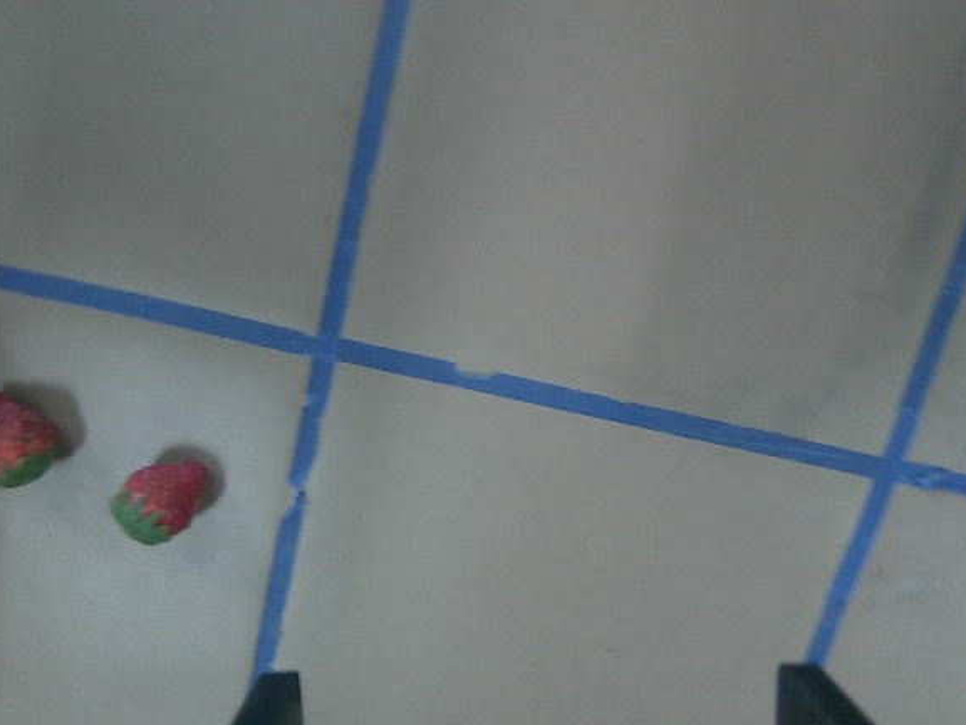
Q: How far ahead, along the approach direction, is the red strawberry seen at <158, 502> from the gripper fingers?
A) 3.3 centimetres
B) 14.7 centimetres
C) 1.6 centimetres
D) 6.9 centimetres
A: B
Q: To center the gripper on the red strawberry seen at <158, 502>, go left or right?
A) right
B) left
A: B
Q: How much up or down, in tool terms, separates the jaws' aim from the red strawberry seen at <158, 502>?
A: 0.4 centimetres up
